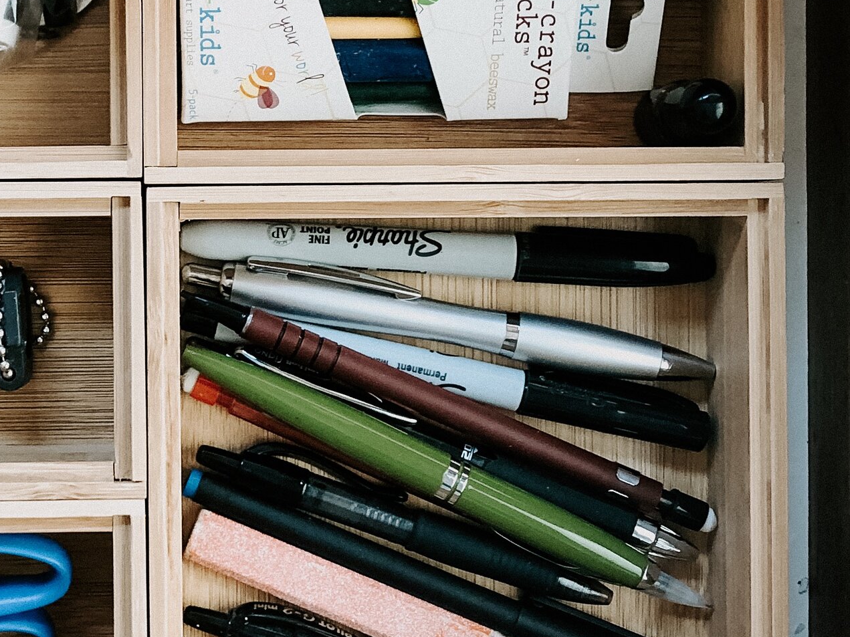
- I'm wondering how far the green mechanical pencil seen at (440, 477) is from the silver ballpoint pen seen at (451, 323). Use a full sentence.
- In the real scene, the silver ballpoint pen seen at (451, 323) and the green mechanical pencil seen at (440, 477) are separated by 4 cm, point to point.
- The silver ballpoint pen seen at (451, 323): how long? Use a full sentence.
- A ruler laid along the silver ballpoint pen seen at (451, 323) would read about 14 cm.
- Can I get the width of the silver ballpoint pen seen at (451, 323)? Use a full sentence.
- The silver ballpoint pen seen at (451, 323) is roughly 1 cm across.
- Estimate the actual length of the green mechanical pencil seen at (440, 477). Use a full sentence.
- Physically, the green mechanical pencil seen at (440, 477) is about 15 cm in length.
